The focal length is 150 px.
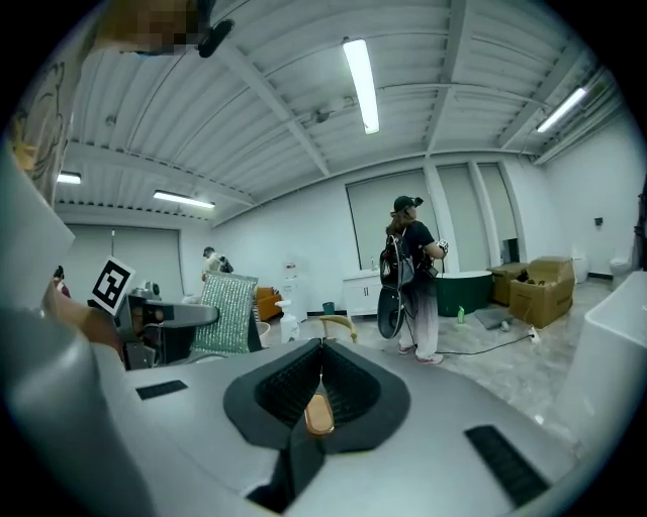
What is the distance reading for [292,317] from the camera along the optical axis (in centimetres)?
43.0

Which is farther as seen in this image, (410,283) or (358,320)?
(358,320)

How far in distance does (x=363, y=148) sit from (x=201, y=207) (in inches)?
153.16

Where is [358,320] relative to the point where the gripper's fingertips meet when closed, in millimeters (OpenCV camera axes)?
(587, 904, 2361)

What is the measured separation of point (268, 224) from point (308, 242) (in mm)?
1138

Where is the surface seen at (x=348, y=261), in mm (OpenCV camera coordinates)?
(457, -64, 2867)

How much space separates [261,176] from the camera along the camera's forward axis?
259.2cm

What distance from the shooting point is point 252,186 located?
9.303ft

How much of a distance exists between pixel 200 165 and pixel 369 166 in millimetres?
3030

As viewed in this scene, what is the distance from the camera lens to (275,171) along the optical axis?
99.84 inches

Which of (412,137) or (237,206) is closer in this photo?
(412,137)

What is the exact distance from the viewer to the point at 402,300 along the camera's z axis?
3.614ft

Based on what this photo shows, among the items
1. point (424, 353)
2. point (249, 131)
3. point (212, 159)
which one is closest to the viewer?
point (424, 353)

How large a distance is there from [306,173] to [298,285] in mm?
2273

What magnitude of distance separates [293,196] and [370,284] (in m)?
2.46

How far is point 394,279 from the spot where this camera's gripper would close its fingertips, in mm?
1290

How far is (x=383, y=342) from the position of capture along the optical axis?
5.405 ft

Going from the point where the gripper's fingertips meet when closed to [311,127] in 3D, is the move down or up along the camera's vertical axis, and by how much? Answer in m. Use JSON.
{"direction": "up", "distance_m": 1.956}

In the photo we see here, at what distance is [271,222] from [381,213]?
2.40 metres

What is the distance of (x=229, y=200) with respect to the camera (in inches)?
125.10

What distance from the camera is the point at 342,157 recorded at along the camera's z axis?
2.43 metres

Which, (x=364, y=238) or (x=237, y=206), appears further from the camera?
(x=237, y=206)

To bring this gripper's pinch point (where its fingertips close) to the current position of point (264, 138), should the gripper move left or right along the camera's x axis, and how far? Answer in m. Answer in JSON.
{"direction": "left", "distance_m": 0.839}

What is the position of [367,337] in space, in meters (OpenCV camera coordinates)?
(0.570, 0.968, 1.854)

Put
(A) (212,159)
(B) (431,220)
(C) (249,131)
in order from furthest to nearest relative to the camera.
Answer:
1. (B) (431,220)
2. (A) (212,159)
3. (C) (249,131)

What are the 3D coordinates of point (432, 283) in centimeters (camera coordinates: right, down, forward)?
(87.5, 15.2, 108.0)

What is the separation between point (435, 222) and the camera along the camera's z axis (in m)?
2.41
